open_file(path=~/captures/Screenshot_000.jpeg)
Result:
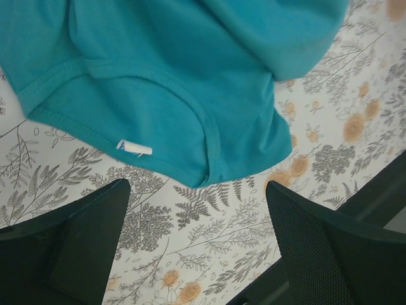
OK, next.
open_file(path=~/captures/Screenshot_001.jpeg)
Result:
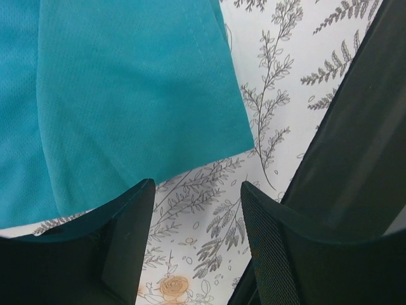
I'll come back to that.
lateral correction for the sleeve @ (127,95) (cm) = left 4.0
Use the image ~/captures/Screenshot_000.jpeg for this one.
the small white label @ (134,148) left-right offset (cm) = left 5.6
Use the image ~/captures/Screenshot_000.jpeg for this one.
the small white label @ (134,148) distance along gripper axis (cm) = 6.3
